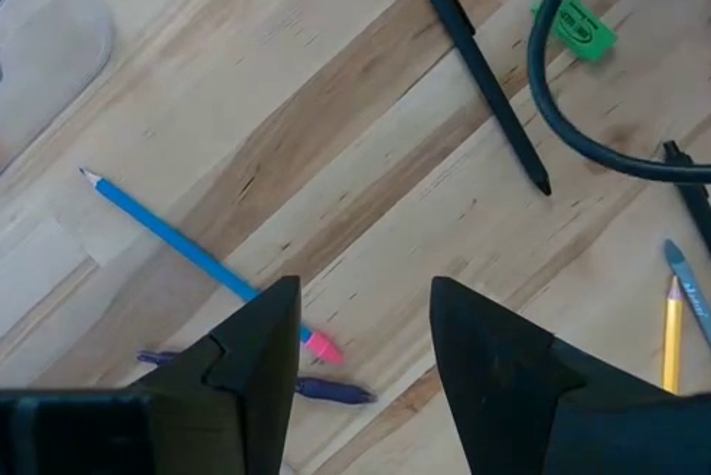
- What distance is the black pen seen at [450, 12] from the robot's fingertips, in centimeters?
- ~22.1 centimeters
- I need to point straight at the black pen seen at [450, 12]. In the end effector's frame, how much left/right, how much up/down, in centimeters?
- 5.9 centimeters to the right, 7.6 centimeters up
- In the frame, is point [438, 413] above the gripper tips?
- no
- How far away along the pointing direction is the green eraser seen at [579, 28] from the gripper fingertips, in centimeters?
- ~20.0 centimeters
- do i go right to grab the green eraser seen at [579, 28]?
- yes
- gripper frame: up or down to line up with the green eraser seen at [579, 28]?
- up
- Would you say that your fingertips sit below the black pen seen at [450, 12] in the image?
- yes
